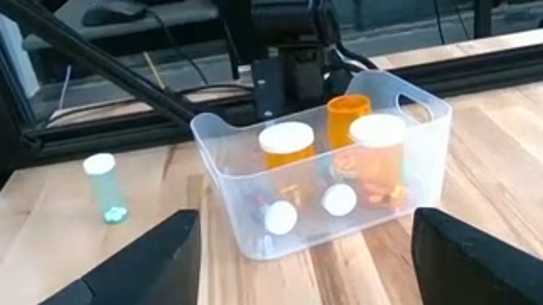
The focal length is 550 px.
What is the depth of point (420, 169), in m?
0.44
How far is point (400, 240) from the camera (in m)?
0.42
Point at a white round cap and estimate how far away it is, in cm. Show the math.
Position in the image: (287, 137)
Edges: (258, 138), (312, 138)
Apparent size = 312 - 258 = 54 px
True size ≈ 4.5 cm
Depth = focal length · true size / apparent size = 550 · 4.5 / 54 = 45.8 cm
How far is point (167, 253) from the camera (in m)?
0.08
